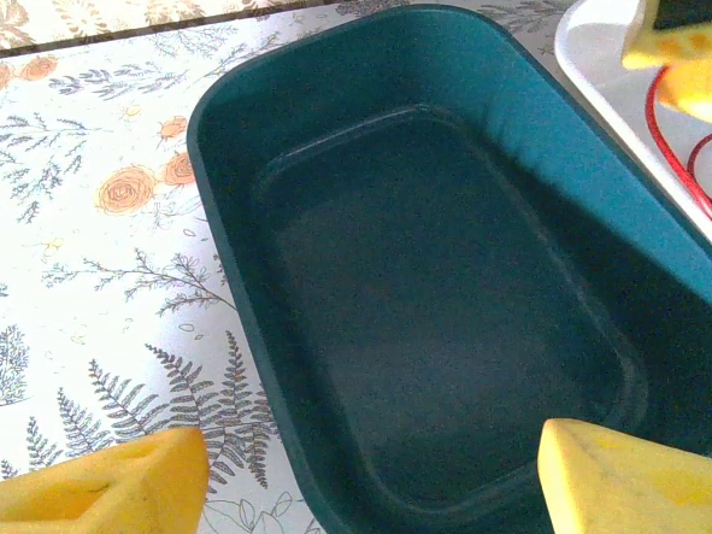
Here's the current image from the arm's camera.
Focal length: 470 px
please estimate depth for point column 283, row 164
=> 281 millimetres
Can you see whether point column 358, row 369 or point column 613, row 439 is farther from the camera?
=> Point column 358, row 369
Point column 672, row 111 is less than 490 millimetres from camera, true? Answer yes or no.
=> Yes
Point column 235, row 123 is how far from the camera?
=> 246 millimetres
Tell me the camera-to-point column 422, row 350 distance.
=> 222 millimetres
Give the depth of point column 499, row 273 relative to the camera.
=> 236 millimetres
